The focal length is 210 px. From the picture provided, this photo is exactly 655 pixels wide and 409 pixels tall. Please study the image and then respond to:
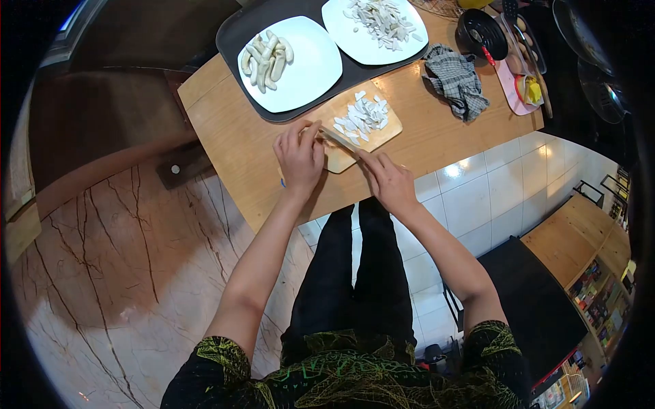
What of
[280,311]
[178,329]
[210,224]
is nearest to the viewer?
[178,329]

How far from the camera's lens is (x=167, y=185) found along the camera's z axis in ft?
1.607

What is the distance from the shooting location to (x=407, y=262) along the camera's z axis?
140.5cm

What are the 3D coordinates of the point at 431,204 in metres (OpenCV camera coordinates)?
(0.662, -0.064, 1.171)

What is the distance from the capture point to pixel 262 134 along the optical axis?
46.2 cm

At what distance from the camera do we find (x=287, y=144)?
380 millimetres

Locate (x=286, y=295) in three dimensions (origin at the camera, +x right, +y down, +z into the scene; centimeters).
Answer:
(-16.8, 36.2, 88.0)

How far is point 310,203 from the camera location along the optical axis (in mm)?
541

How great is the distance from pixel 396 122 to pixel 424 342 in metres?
2.252

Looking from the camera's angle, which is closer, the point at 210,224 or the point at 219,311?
the point at 219,311

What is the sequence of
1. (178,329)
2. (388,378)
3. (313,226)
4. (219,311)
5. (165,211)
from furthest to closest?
(313,226)
(165,211)
(178,329)
(219,311)
(388,378)

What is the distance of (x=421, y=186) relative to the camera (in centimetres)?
113.0

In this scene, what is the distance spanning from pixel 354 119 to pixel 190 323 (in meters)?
0.634

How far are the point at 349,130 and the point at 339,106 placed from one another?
60 mm

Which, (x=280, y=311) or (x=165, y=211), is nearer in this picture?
(x=165, y=211)

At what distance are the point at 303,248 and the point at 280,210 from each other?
33.86 inches

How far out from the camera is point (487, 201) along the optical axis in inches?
43.29

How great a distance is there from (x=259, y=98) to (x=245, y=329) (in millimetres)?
604

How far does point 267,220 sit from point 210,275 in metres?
0.312

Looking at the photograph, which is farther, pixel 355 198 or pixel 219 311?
pixel 355 198

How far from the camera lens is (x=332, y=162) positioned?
473 millimetres

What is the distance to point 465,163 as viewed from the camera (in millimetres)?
1039

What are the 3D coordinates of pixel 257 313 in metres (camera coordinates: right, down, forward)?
(-0.122, 0.181, 0.336)
